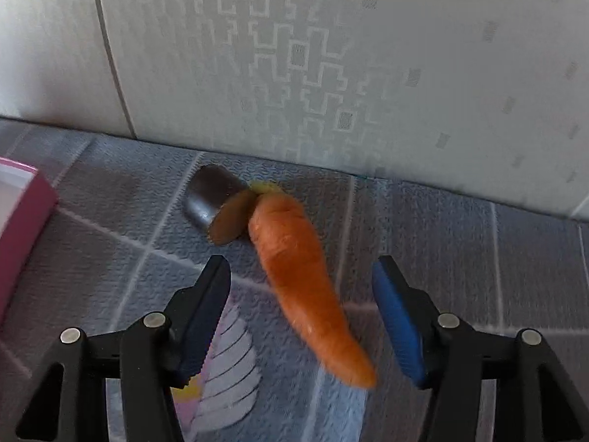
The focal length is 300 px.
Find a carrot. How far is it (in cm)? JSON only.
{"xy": [286, 241], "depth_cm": 13.2}
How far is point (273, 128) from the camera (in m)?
0.189
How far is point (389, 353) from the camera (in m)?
0.120
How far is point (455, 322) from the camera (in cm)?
7.3
